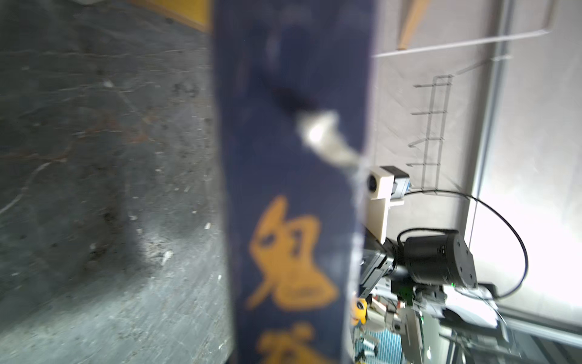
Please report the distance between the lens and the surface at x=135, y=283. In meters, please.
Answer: 0.168 meters.
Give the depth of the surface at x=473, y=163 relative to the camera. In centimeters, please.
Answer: 63.1 centimeters.
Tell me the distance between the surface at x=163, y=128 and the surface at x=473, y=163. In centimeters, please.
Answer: 81.5 centimeters.
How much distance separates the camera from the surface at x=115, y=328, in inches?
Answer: 6.2 inches.
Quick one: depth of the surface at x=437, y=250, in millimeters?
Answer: 262 millimeters.
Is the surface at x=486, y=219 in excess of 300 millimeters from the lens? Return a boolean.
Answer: True
